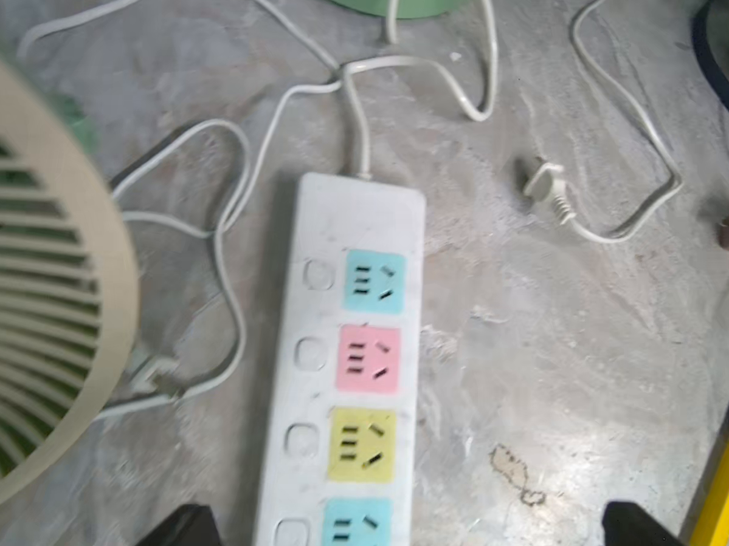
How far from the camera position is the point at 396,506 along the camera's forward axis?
0.206 metres

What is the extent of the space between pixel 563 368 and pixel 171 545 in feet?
0.820

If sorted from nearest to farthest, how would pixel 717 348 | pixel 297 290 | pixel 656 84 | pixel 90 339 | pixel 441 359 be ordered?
pixel 90 339
pixel 297 290
pixel 441 359
pixel 717 348
pixel 656 84

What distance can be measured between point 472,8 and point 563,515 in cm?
35.4

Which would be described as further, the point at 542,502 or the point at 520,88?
the point at 520,88

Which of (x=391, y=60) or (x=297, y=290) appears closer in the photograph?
(x=297, y=290)

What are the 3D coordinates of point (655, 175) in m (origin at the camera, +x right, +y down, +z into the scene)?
(0.236, -0.074, 0.309)

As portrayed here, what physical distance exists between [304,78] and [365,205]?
111mm

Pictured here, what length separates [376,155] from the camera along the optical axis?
287mm

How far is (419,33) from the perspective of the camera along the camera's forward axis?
0.316m

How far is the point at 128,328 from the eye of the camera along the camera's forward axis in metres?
0.188

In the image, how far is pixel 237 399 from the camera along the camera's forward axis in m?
0.239

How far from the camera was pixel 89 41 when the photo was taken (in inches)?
11.18

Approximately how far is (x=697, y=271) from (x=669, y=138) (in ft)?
0.353

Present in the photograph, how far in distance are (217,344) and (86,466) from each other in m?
0.083

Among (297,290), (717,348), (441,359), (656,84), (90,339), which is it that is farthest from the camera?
(656,84)

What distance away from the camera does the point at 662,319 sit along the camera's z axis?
0.914 feet

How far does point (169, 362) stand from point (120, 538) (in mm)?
84

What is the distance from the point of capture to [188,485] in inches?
8.92

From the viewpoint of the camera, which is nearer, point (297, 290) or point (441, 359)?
point (297, 290)

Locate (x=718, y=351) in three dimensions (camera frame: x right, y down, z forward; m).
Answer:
(0.266, 0.055, 0.276)

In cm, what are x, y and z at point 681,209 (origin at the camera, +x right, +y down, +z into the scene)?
(25.5, -4.8, 30.4)

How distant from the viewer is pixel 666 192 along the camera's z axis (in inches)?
12.05
